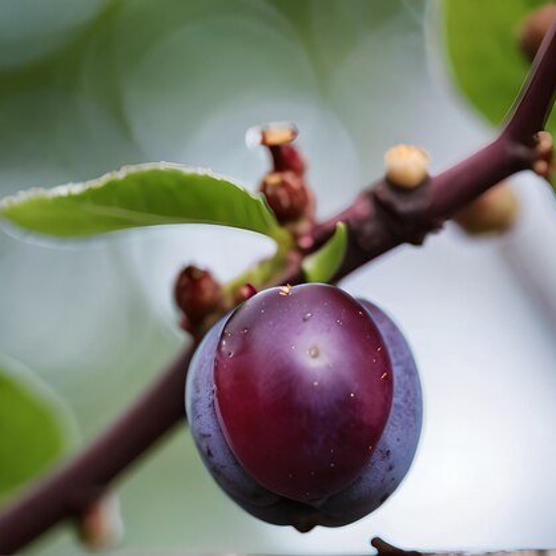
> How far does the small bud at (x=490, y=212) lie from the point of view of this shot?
31.0 centimetres
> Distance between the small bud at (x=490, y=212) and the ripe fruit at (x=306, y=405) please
9.0 centimetres
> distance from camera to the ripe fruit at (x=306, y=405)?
23.2 centimetres
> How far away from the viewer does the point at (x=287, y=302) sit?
23.7 centimetres
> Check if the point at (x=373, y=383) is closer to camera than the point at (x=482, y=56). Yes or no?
Yes
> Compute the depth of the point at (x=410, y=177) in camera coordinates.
25.2 centimetres
